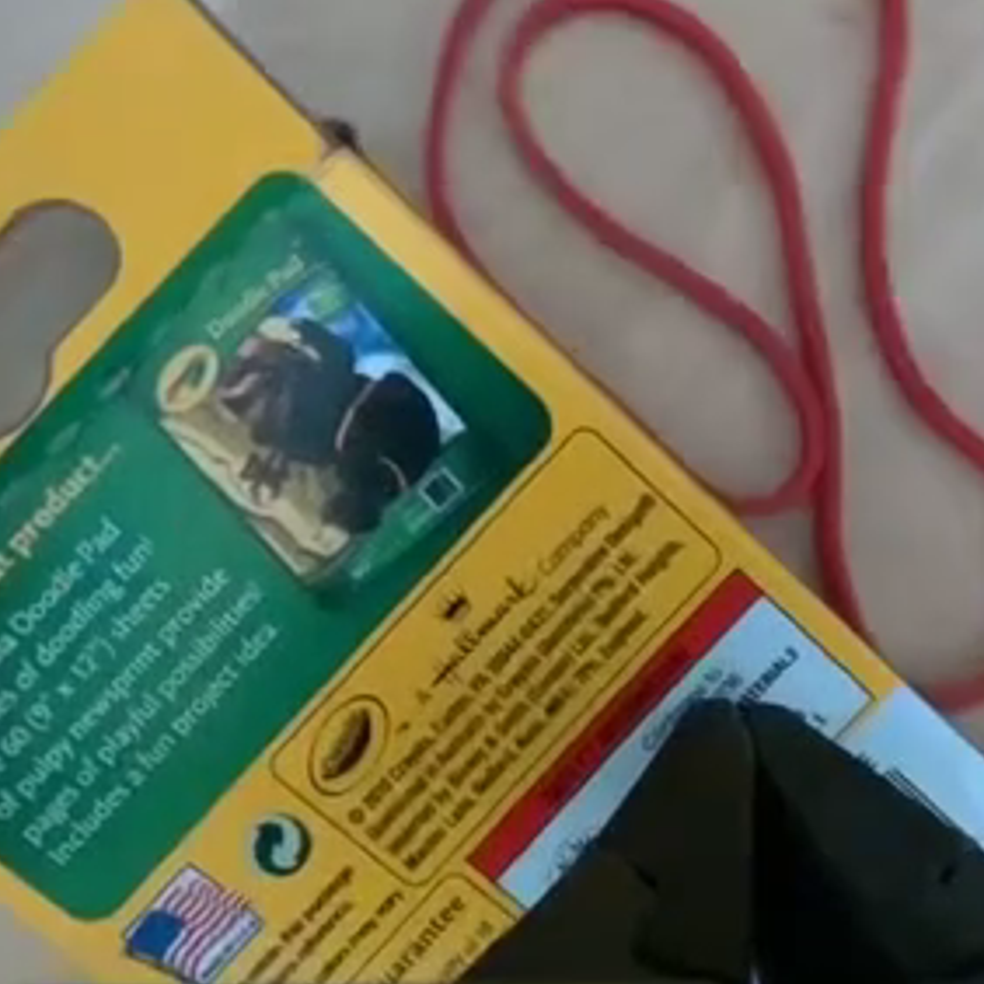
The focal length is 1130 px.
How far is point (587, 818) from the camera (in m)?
0.102
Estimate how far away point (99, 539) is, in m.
0.092
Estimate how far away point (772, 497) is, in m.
0.102
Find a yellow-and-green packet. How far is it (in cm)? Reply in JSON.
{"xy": [266, 570], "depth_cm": 9.4}
